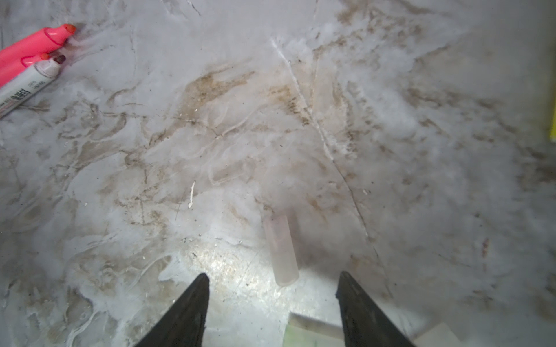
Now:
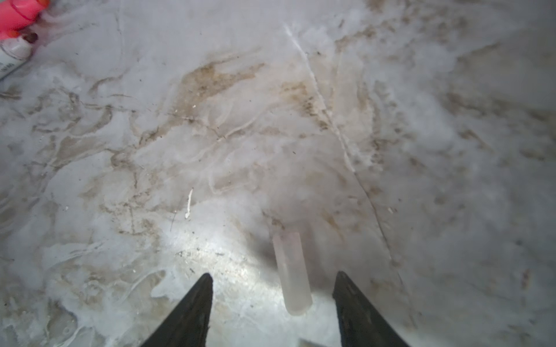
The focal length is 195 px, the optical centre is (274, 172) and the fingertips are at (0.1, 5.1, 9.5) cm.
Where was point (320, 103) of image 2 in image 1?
[301, 102]
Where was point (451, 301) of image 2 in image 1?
[422, 271]
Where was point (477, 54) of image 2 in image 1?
[431, 55]
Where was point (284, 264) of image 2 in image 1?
[274, 244]
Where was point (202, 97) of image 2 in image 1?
[202, 102]
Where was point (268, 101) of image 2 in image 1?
[258, 102]
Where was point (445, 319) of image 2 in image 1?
[417, 288]
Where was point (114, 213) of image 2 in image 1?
[127, 206]
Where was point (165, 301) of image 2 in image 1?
[171, 283]
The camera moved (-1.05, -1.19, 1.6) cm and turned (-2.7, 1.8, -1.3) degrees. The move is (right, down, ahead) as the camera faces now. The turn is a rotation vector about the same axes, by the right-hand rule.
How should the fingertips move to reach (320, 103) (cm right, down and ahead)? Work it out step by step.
Same point in image 1: (301, 102)
Lens distortion: small
Corrected for the turn = (301, 102) rotated by (2.7, -1.8, 1.3) degrees = (297, 92)
Disparity in x = 297 - 320 = -23 px
Pixels from centre = 297 - 274 = 23 px
Depth = (focal length * move right - pixels from centre * move ahead) / disparity = (195 * (-1.05) - 23 * 1.6) / (-23) = (-204.75 - 36.8) / (-23) = -241.55 / (-23) = 10.5 cm
Right of the camera: about 2.5 cm
Down from the camera: about -3.5 cm
Offset = (right, down, depth) - fingertips = (2.5, -3.5, 10.5) - (0.1, 5.1, 9.5) = (2.4, -8.6, 1.0) cm
Between the fingers? no
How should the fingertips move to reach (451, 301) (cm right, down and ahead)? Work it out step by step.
Same point in image 1: (422, 271)
Lens distortion: small
Corrected for the turn = (422, 271) rotated by (2.7, -1.8, 1.3) degrees = (407, 261)
Disparity in x = 407 - 451 = -44 px
Pixels from centre = 407 - 274 = 133 px
Depth = (focal length * move right - pixels from centre * move ahead) / disparity = (195 * (-1.05) - 133 * 1.6) / (-44) = (-204.75 - 212.8) / (-44) = -417.55 / (-44) = 9.5 cm
Right of the camera: about 8.7 cm
Down from the camera: about 5.9 cm
Offset = (right, down, depth) - fingertips = (8.7, 5.9, 9.5) - (0.1, 5.1, 9.5) = (8.6, 0.8, 0.0) cm
Between the fingers? no
